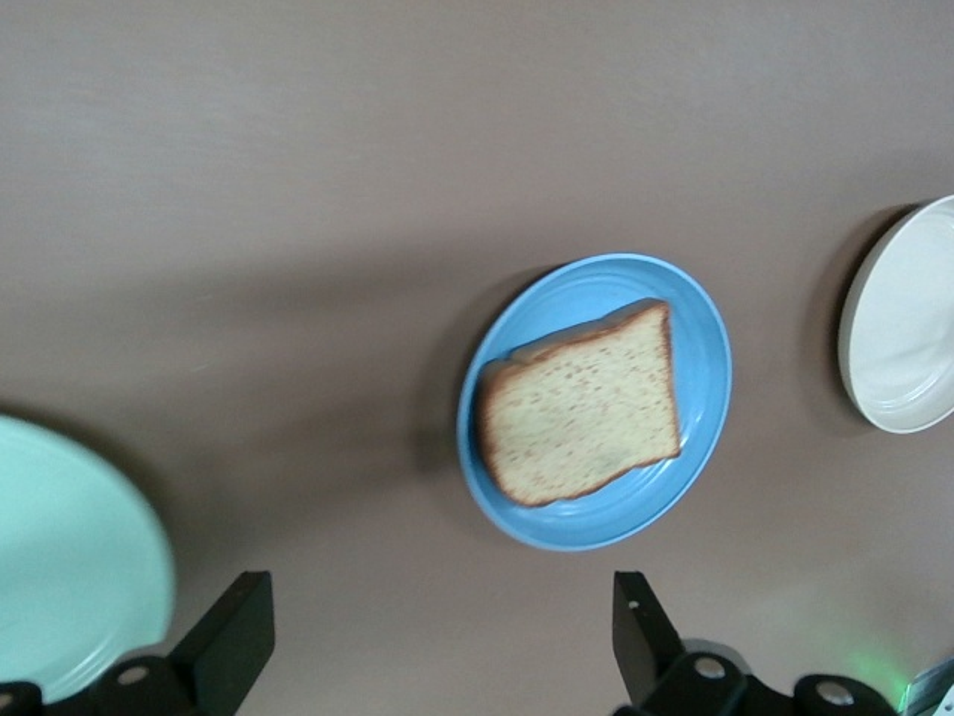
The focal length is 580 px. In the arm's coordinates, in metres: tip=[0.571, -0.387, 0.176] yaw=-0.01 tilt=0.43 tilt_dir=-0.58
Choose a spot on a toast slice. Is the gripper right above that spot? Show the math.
Toast slice: pixel (577, 410)
Spot straight below the gripper: (346, 382)
Gap right in the image ≈ 0.136 m
Gap up in the image ≈ -0.030 m
Image right, in the arm's axes = (cos(yaw), sin(yaw)) = (cos(-0.01), sin(-0.01)) = (1.000, -0.010)
Image up, in the arm's axes = (-sin(yaw), cos(yaw)) = (0.010, 1.000)
Move = gap right × image right + gap up × image up = 0.136 × (1.000, -0.010) + (-0.030) × (0.010, 1.000) = (0.136, -0.031) m
Target = tip + move = (0.571, -0.387) + (0.136, -0.031) = (0.707, -0.418) m
Distance to move = √(0.136² + (-0.031)²) = 0.139 m
Lined up (within 0.02 m)? 0.139 ≥ 0.02, so no
